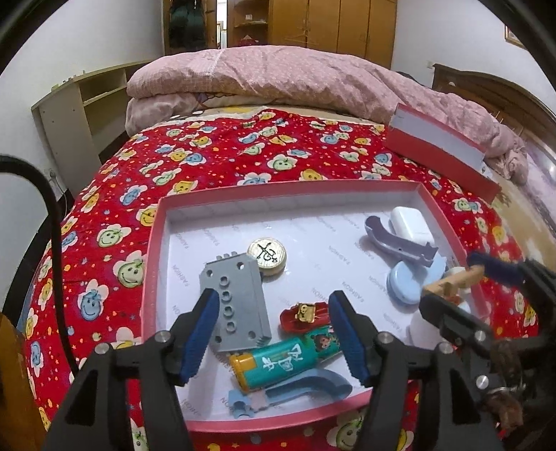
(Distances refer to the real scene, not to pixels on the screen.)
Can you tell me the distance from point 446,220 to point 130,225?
338mm

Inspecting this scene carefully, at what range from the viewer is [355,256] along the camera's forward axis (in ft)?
0.609

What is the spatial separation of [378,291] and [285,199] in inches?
4.58

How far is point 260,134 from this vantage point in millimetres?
365

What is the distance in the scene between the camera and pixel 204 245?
0.179 metres

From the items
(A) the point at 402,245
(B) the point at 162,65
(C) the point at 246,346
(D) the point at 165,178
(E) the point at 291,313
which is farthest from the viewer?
(B) the point at 162,65

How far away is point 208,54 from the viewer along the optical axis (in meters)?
0.579

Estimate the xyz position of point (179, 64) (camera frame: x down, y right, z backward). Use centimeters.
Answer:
(-51.4, -30.2, -50.3)

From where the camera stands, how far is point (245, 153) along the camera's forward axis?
0.285 m

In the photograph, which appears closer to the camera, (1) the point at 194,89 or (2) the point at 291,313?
(2) the point at 291,313

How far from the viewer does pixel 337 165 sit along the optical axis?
294 millimetres

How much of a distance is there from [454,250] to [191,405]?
0.895 feet

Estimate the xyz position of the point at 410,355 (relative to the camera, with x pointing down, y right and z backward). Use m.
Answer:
(0.050, 0.053, -0.064)

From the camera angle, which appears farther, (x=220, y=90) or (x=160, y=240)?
(x=220, y=90)

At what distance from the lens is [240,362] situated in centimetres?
10.3

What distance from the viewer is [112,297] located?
13.7 centimetres

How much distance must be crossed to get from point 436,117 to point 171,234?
843 millimetres

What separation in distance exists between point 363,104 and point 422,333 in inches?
26.21

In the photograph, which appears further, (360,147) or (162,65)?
(162,65)

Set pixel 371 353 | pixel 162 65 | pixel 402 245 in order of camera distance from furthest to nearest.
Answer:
pixel 162 65 → pixel 402 245 → pixel 371 353

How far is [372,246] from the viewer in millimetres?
194

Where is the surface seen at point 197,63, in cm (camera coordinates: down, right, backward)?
(-51.6, -24.7, -52.0)

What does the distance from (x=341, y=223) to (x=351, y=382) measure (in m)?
0.143
